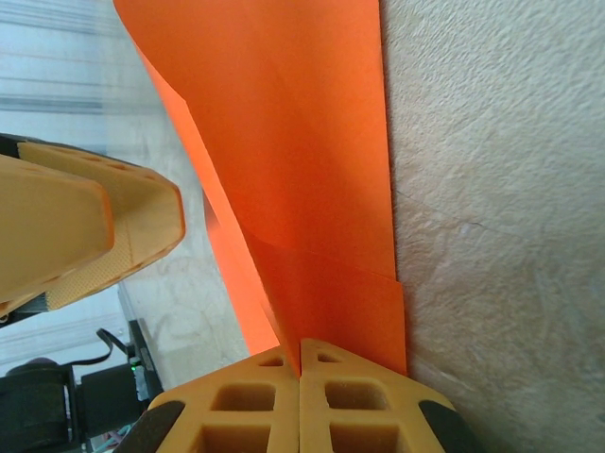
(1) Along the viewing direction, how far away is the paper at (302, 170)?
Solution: 3.3in
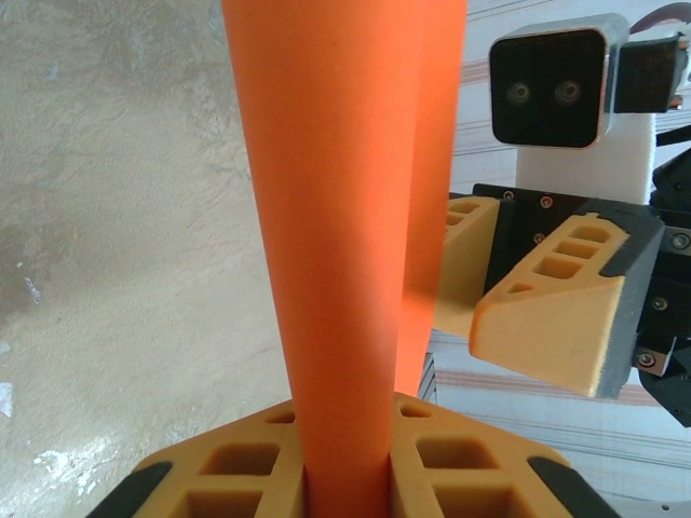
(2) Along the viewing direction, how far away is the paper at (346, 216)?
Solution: 1.9in
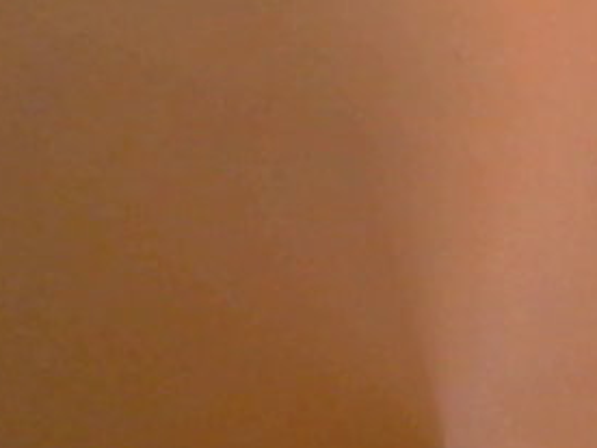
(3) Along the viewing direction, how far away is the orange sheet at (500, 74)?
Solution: 3.0in
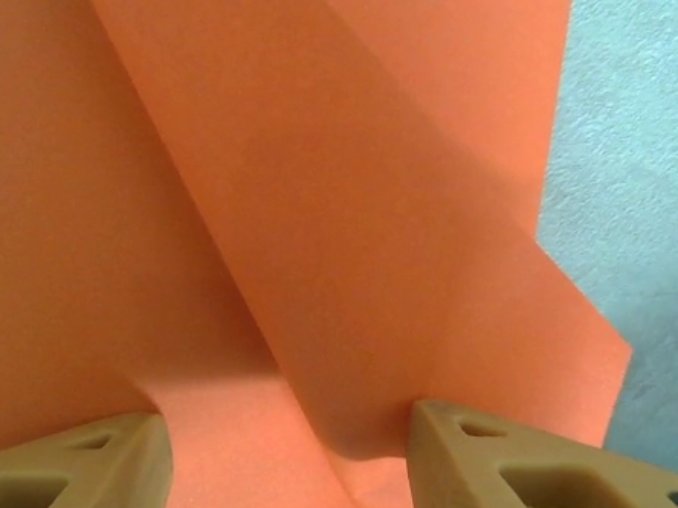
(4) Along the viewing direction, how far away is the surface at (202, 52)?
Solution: 2.7in
